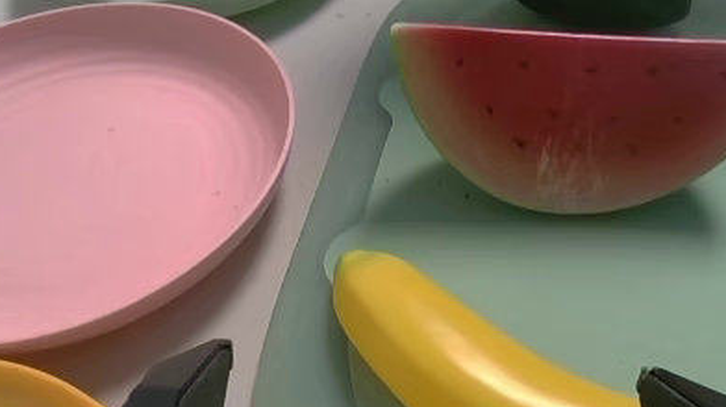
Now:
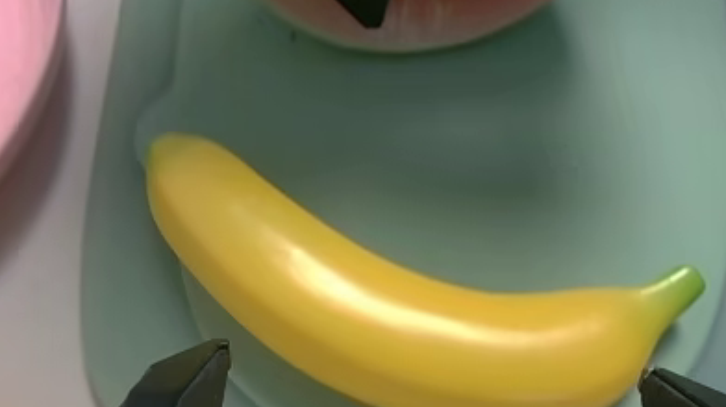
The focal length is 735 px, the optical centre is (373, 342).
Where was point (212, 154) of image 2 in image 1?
[396, 264]
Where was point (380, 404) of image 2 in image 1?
out of view
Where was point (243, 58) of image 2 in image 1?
[422, 210]
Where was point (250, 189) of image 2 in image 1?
[428, 291]
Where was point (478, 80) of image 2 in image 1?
[627, 244]
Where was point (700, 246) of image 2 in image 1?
out of view
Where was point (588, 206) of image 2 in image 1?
out of view
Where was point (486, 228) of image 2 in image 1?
[630, 362]
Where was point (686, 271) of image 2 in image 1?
out of view
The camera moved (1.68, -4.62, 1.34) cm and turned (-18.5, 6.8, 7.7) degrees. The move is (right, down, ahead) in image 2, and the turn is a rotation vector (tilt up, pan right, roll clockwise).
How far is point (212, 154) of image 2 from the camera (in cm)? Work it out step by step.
Match in image 1: (396, 264)
Lens distortion: small
Without the rotation = (396, 264) rotated by (18.5, -6.8, -7.7) degrees = (277, 9)
Disparity in y = 9 − 154 = -145 px
Pixels from centre = 9 − 342 = -333 px
Depth = (focal length × move down − pixels from centre × move ahead) ÷ disparity = (735 × (-4.62) − (-333) × 1.34) ÷ (-145) = (-3395.7 − (-446.22)) ÷ (-145) = -2949.48 ÷ (-145) = 20.3 cm
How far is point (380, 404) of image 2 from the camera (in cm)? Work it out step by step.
Match in image 1: out of view, so can't triangulate
Depth by eye ≈ 19.2 cm
